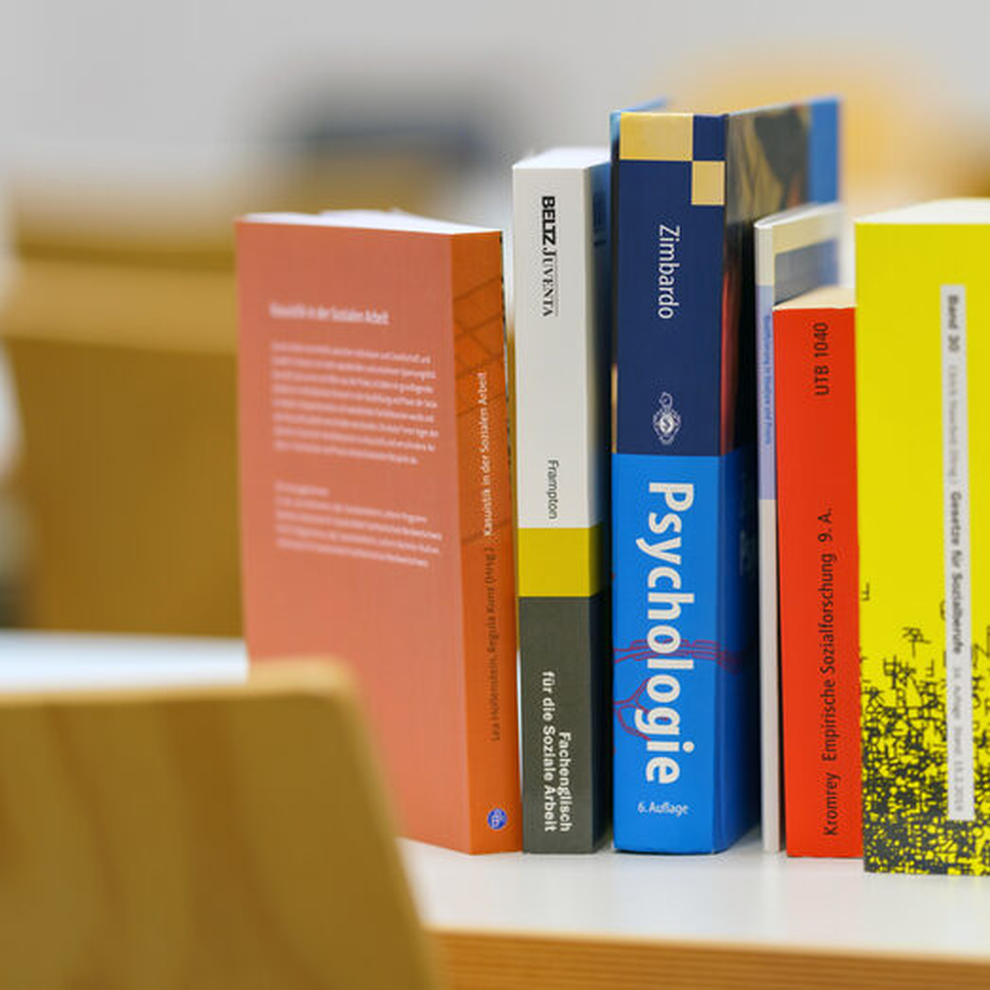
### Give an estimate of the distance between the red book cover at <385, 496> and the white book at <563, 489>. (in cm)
6.8 cm

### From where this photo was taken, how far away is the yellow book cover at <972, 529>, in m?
1.050 m

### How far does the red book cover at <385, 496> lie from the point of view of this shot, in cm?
111.1 cm

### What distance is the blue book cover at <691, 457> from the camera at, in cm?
108.1 cm

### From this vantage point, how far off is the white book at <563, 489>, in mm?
1089 mm

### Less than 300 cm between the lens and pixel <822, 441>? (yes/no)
Yes

